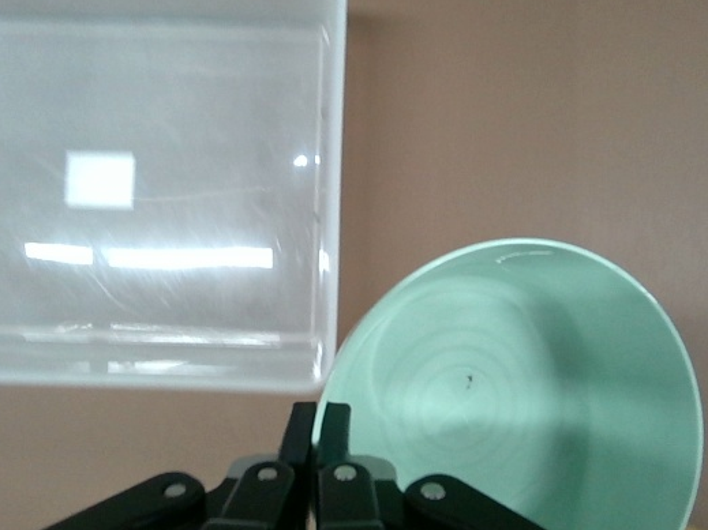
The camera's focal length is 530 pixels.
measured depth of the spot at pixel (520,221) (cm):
35.7
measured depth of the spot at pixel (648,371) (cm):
16.3
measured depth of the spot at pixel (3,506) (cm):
34.3
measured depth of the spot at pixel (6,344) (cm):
34.7
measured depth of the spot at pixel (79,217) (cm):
35.3
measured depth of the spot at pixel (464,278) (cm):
18.6
